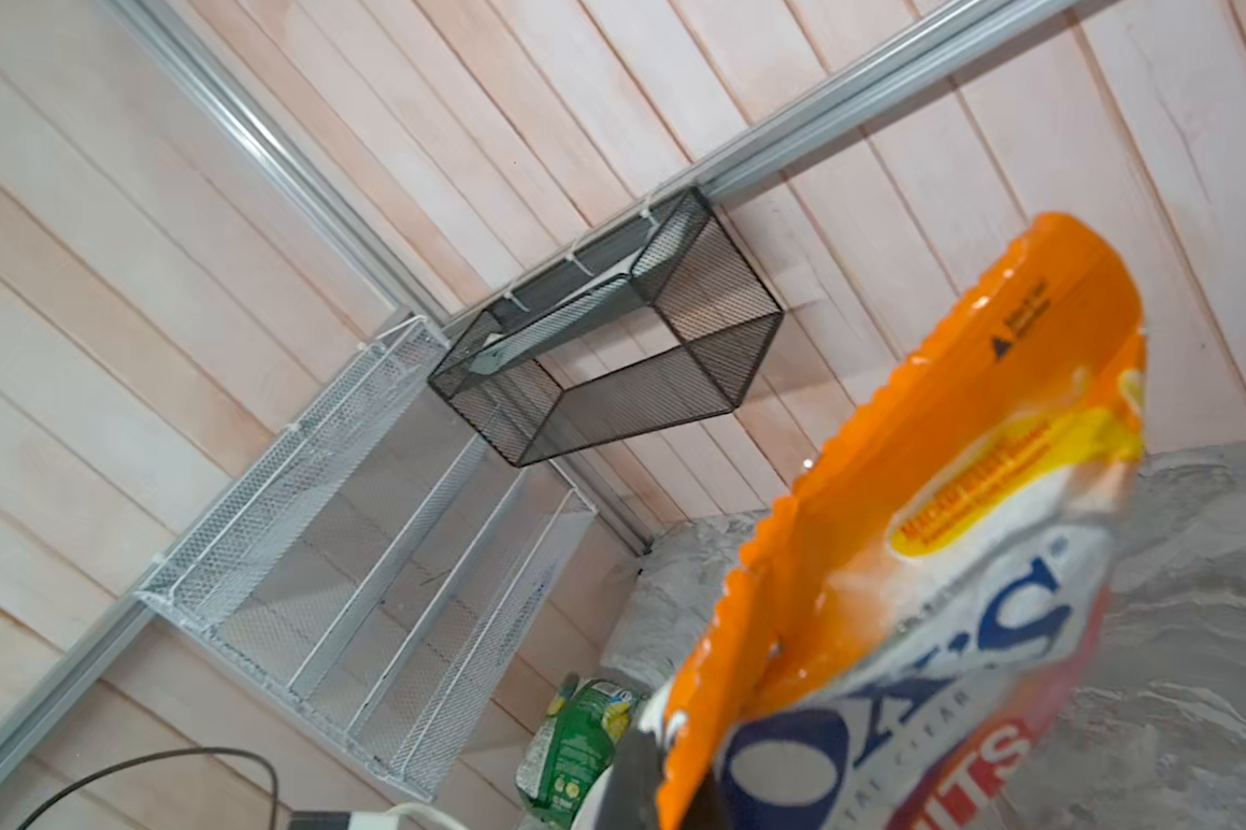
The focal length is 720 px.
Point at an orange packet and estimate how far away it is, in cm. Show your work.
Location: (875, 678)
Opposite edges: (800, 478), (1064, 703)
Span in pixels = sqrt((1064 - 800)^2 + (703 - 478)^2) = 347 px
Real span: about 4.5 cm
Distance = focal length * real span / span in pixels = 720 * 4.5 / 347 = 9.3 cm
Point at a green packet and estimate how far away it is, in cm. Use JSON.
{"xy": [596, 705], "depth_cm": 76.4}
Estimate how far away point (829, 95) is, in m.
0.47
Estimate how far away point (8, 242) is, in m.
0.66
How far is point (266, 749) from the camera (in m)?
0.70
